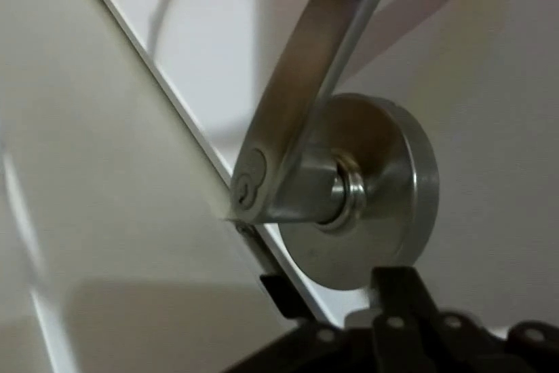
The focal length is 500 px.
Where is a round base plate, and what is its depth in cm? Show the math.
Pixel: (372, 196)
Endpoints: (334, 288), (399, 106)
Size in pixels = √((399 − 334)² + (288 − 106)²) = 193 px
Actual size ≈ 8.7 cm
Distance from the camera = focal length × actual size / size in pixels = 500 × 8.7 / 193 = 22.5 cm
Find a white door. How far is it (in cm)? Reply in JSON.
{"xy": [543, 203], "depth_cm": 17.6}
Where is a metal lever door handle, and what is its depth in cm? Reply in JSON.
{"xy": [299, 115], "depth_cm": 17.2}
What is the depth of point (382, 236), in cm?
21.2
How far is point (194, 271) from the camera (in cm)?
24.1
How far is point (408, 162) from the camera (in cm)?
19.9
